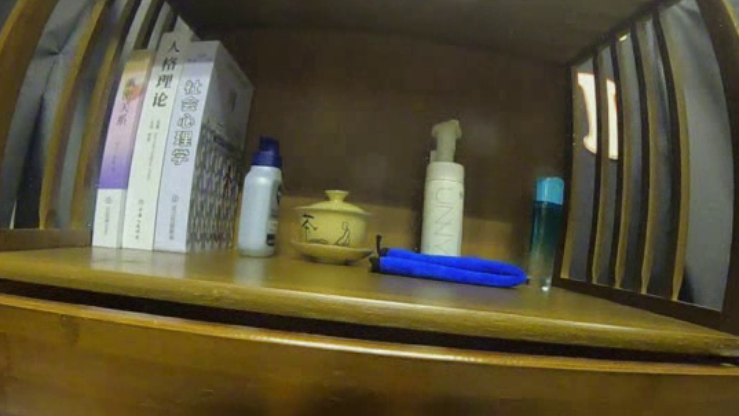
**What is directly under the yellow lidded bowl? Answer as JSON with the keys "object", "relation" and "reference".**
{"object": "saucer", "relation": "under", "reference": "yellow lidded bowl"}

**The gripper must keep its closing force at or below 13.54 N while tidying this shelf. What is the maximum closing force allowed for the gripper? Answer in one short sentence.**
The maximum closing force allowed is 13.54 N.

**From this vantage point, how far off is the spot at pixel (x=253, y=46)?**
Its depth is about 59.7 cm.

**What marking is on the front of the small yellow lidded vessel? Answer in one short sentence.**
It has a dark Chinese character and a simple line drawing on it.

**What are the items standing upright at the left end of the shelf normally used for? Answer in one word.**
Reading

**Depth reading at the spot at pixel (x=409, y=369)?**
It's about 13.9 cm away.

